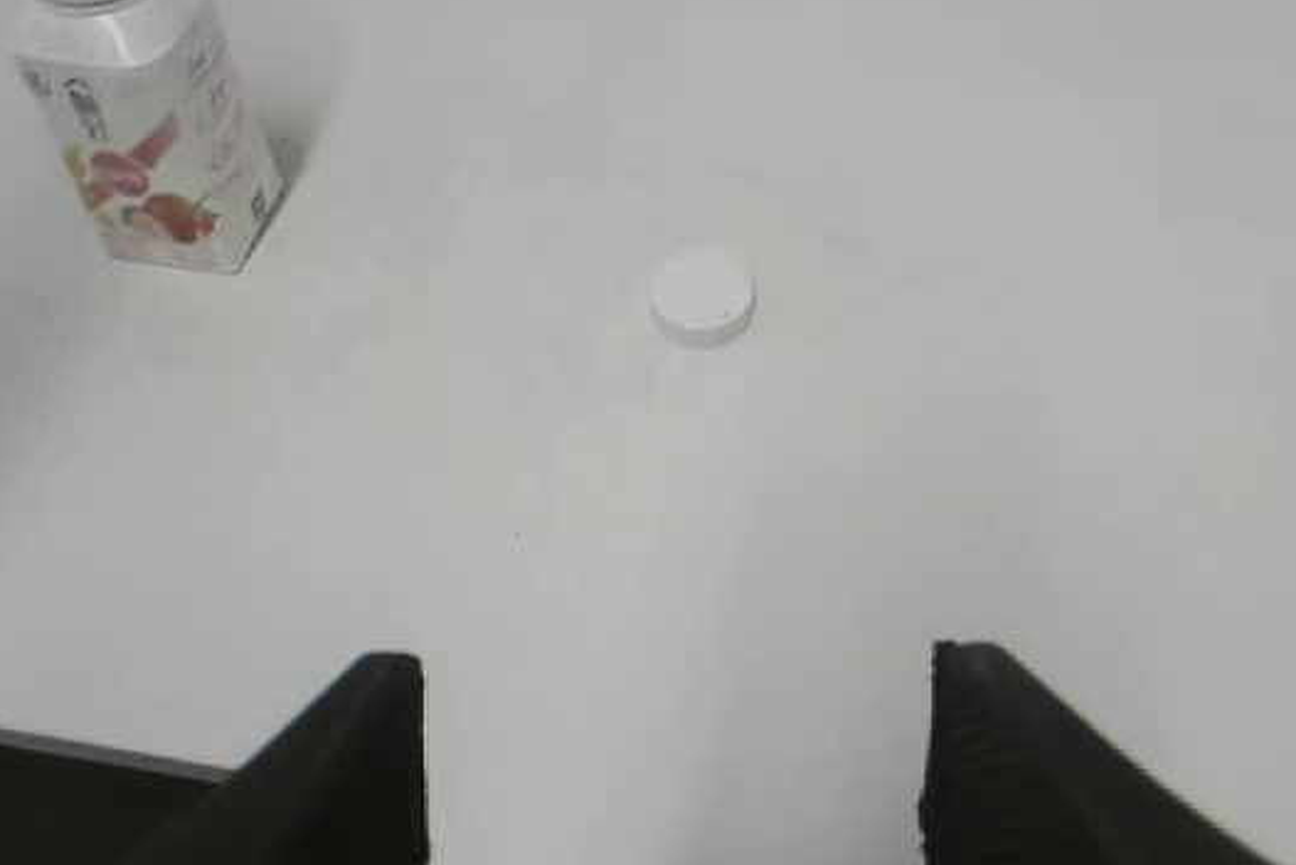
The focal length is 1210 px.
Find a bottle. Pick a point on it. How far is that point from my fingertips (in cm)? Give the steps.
Where the fingertips would meet: pixel (679, 741), depth ≈ 12.1 cm
Bottle: pixel (129, 75), depth ≈ 33.2 cm
Forward = object depth − fingertip depth = 33.2 − 12.1 = 21.1 cm
Right of the fingertips ≈ -15.2 cm
Down from the fingertips ≈ -13.8 cm
Total distance = √(forward² + right² + down²) = √(21.1² + (-15.2)² + (-13.8)²) = 29.4 cm
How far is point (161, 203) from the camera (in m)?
0.367
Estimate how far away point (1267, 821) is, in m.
0.290
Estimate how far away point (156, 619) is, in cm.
33.1
